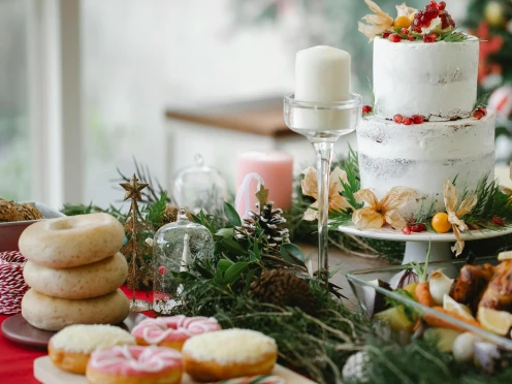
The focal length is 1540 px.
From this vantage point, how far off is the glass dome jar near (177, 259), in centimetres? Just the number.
163.4
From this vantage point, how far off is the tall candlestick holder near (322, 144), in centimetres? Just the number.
160.4
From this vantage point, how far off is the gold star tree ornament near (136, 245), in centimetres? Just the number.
165.8
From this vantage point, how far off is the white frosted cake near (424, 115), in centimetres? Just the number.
169.8
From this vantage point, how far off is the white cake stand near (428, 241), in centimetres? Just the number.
167.7
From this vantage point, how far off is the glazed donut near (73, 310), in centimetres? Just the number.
151.1
